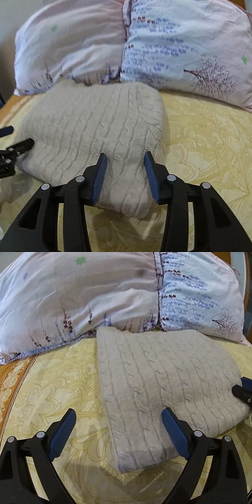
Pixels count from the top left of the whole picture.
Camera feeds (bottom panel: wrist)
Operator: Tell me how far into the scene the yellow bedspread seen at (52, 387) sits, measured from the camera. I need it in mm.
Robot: 180
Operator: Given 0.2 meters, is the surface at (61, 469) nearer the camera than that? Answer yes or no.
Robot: yes
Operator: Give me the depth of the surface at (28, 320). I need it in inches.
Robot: 7.0
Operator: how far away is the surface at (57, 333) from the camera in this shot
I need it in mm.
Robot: 231
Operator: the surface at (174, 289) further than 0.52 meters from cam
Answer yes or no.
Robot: no
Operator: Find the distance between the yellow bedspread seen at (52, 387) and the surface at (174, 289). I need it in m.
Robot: 0.354
